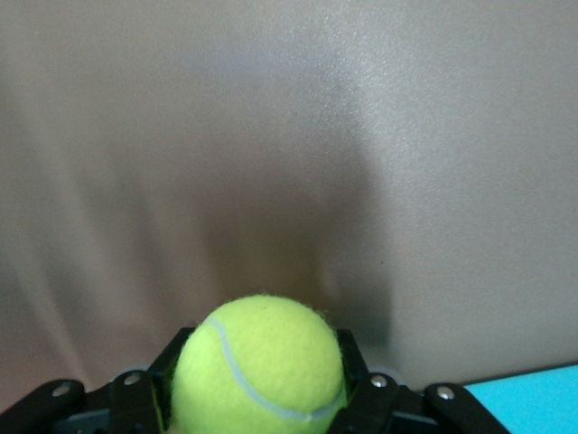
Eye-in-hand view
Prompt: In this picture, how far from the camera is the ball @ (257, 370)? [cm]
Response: About 11.0 centimetres

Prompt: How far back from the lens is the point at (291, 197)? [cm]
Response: About 14.6 centimetres

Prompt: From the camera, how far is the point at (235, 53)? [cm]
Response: About 13.5 centimetres

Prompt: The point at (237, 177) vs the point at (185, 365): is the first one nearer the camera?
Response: No

